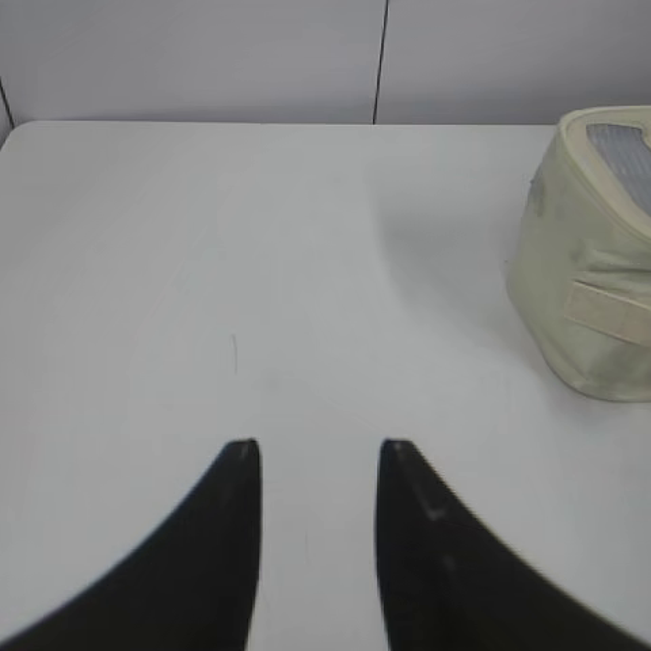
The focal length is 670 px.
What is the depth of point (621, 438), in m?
0.430
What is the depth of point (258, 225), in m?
0.589
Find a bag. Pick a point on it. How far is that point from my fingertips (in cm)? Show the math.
Where the fingertips would meet: pixel (318, 500), depth ~ 12.0 cm
Bag: pixel (624, 270), depth ~ 37.5 cm
Ahead = object depth - fingertip depth = 37.5 - 12.0 = 25.5 cm
Right of the fingertips ~ 17.6 cm
Down from the fingertips ~ -5.4 cm
Straight-line distance = sqrt(ahead**2 + right**2 + down**2) = sqrt(25.5**2 + 17.6**2 + (-5.4)**2) = 31.5 cm
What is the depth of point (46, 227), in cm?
58.3
